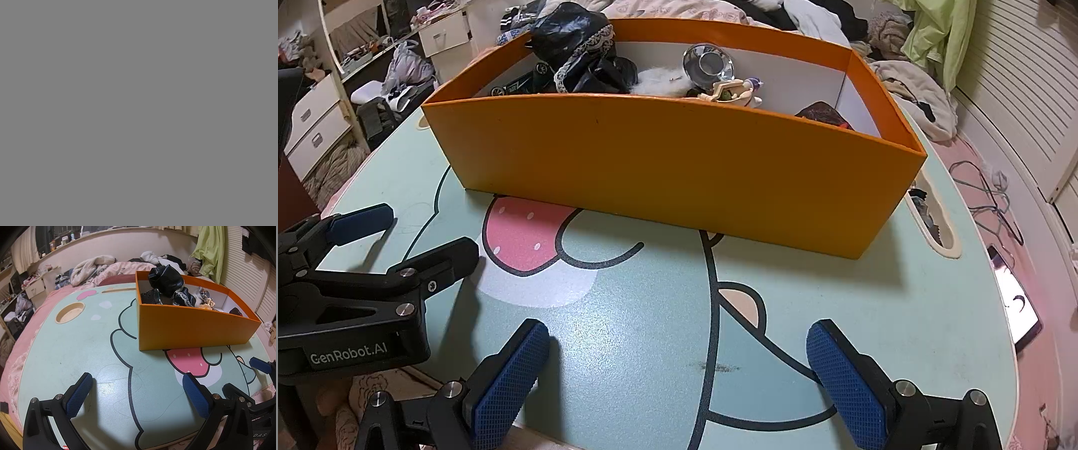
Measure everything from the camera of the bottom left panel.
**Question:** I'm trying to tell which is farther from the camera, point (x=160, y=377) or the worktop seen at (x=72, y=346).
**Answer:** the worktop seen at (x=72, y=346)

**Question:** Find the distance between point (x=123, y=399) and the camera. A rough figure will do.
**Answer:** 10 cm

**Question:** So how far away from us is point (x=124, y=431) in this picture? A rough figure will do.
**Answer:** 8 cm

**Question:** 180 cm — is point (x=156, y=258) closer than that to the camera?
**Answer:** yes

**Question:** Check the photo: how much farther is point (x=186, y=300) than point (x=153, y=428)? A rough figure will do.
**Answer:** 4 cm

